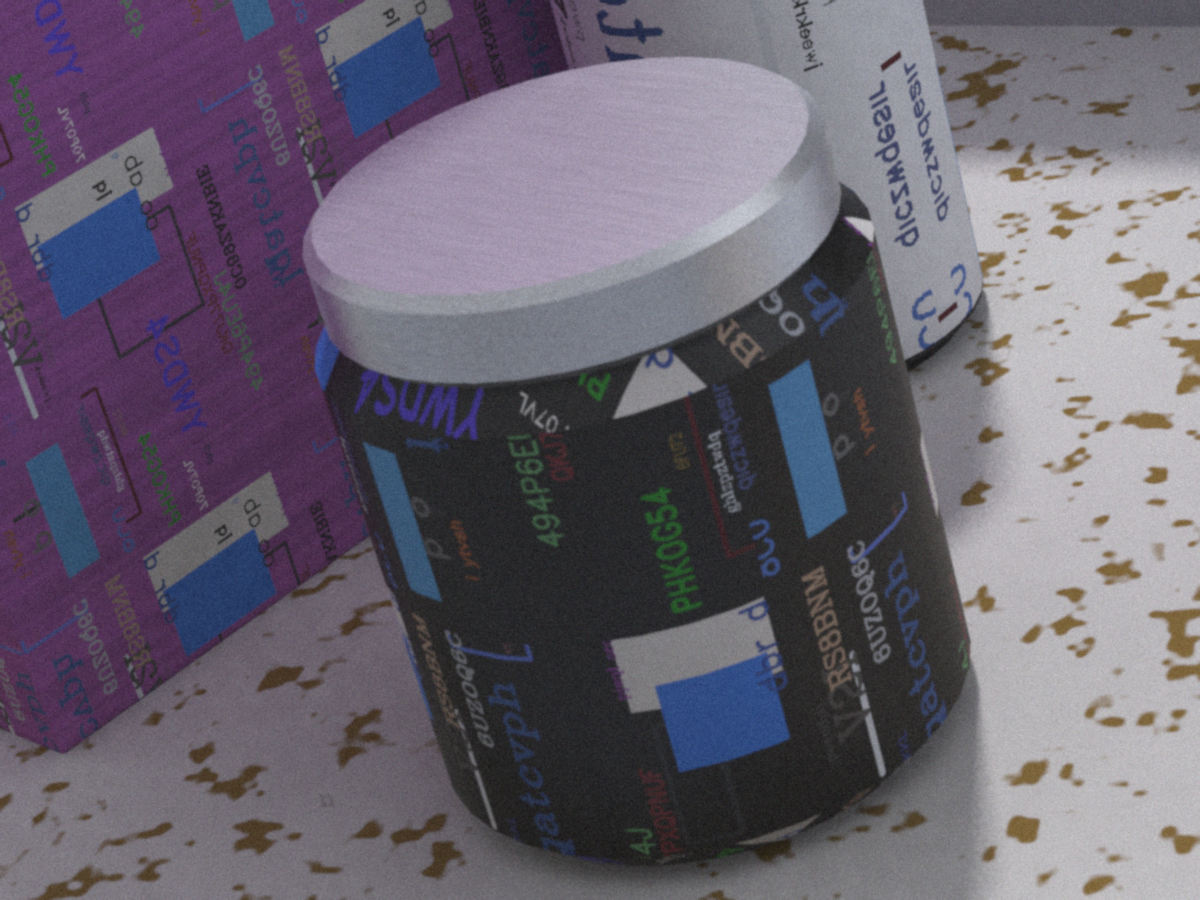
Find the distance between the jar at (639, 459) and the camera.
0.470m
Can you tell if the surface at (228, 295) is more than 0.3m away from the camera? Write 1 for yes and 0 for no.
1
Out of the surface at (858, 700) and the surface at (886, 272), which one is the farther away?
the surface at (886, 272)
